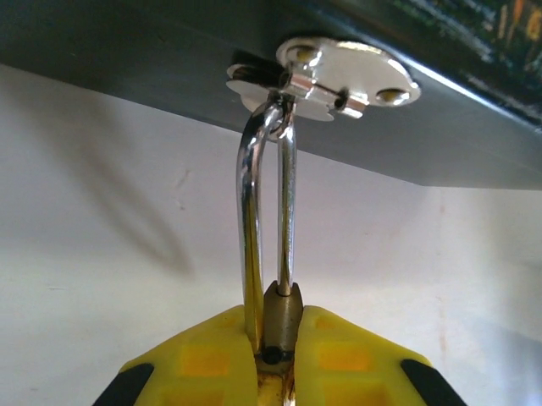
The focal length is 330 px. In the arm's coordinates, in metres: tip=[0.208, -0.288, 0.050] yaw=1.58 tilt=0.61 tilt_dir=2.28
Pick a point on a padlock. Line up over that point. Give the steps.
Padlock: at (282, 320)
Going straight down, the gripper lands at: (230, 288)
Error right in the picture ~ -0.005 m (measured parallel to the ground, though from here the point appears right of the landing spot)
Error up in the picture ~ 0.007 m (measured parallel to the ground, though from here the point appears below the landing spot)
Picture right, in the arm's axes = (cos(yaw), sin(yaw)) = (cos(1.58), sin(1.58)) = (-0.009, 1.000)
Picture up, in the arm's axes = (-sin(yaw), cos(yaw)) = (-1.000, -0.009)
Move = error right * picture right + error up * picture up = -0.005 * (-0.009, 1.000) + 0.007 * (-1.000, -0.009) = (-0.007, -0.005) m
Goal = tip + move = (0.208, -0.288) + (-0.007, -0.005) = (0.201, -0.293) m
Distance to move = sqrt((-0.007)**2 + (-0.005)**2) = 0.009 m
Lined up before the move (within 0.02 m)? 0.009 < 0.02, so yes
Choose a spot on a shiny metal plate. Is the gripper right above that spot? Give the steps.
Shiny metal plate: at (356, 72)
Going straight down, the gripper lands at: (230, 288)
Error right in the picture ~ -0.007 m (measured parallel to the ground, though from here the point appears right of the landing spot)
Error up in the picture ~ 0.057 m
Picture right, in the arm's axes = (cos(yaw), sin(yaw)) = (cos(1.58), sin(1.58)) = (-0.009, 1.000)
Picture up, in the arm's axes = (-sin(yaw), cos(yaw)) = (-1.000, -0.009)
Move = error right * picture right + error up * picture up = -0.007 * (-0.009, 1.000) + 0.057 * (-1.000, -0.009) = (-0.057, -0.008) m
Goal = tip + move = (0.208, -0.288) + (-0.057, -0.008) = (0.151, -0.296) m
Distance to move = sqrt((-0.057)**2 + (-0.008)**2) = 0.058 m
Lined up (within 0.02 m)? 0.058 >= 0.02, so no
